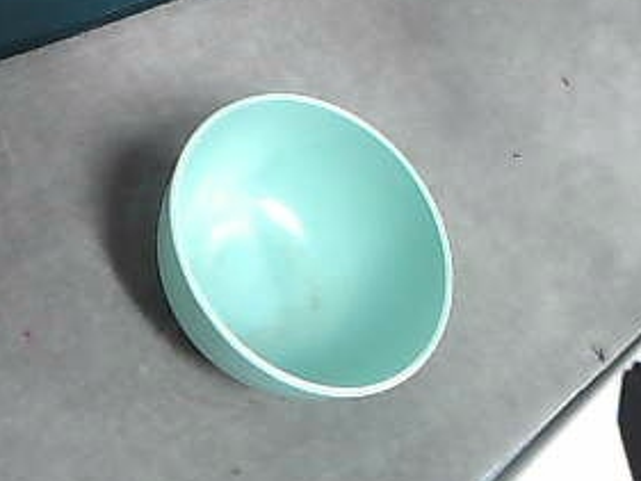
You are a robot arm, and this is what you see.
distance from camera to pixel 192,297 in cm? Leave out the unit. 35
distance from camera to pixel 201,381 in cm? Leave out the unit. 40
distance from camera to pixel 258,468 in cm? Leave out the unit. 40
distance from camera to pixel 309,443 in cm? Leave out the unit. 42
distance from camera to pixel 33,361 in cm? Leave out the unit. 37
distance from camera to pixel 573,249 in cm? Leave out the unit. 54
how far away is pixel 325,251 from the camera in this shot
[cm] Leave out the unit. 44
